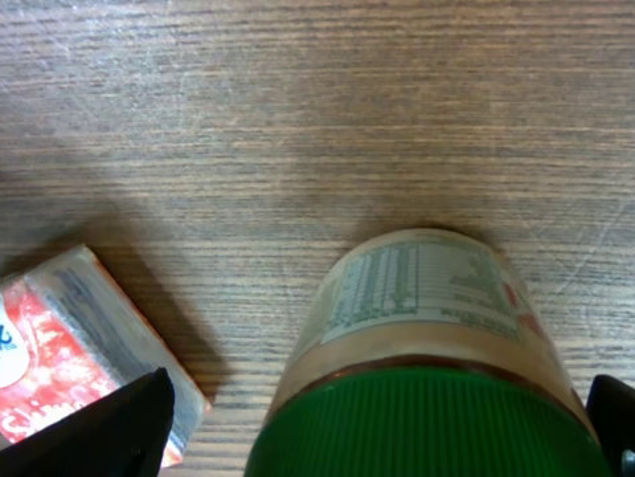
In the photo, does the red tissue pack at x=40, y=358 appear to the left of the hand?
Yes.
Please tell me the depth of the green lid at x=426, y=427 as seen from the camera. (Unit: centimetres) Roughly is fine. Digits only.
6
